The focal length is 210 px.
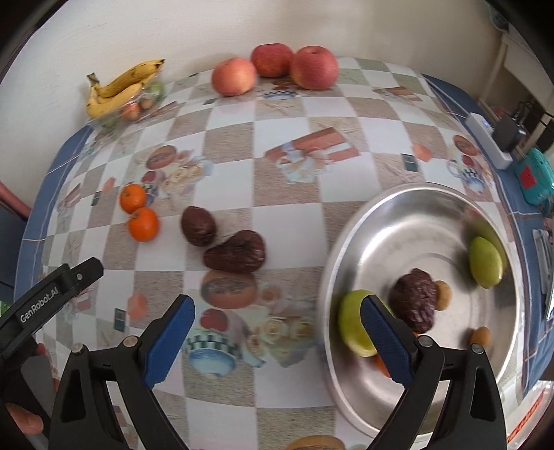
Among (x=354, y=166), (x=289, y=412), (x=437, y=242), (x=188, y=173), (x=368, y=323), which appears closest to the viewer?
(x=368, y=323)

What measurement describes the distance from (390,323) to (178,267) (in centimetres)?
18.3

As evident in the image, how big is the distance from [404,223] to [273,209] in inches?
5.07

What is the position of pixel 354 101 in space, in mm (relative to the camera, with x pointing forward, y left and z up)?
(247, -112, 196)

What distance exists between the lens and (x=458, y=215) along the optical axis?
160 millimetres

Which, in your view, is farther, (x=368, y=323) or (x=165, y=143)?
(x=165, y=143)

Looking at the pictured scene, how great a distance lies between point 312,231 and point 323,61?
0.252 m

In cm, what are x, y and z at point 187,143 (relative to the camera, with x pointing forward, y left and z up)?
(24.7, 11.8, 12.6)

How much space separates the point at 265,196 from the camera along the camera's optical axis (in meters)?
0.207

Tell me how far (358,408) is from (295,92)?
38.6 cm

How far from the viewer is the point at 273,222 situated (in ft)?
0.646

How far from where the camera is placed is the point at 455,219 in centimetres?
16.5

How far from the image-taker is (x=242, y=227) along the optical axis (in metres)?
0.198

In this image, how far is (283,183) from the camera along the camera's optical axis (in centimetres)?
21.0

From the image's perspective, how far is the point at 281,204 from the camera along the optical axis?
20.3 centimetres

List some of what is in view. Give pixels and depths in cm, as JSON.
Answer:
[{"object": "steel bowl", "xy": [350, 243], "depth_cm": 15.3}]

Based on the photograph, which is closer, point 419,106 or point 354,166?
point 354,166

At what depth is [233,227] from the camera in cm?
19.9
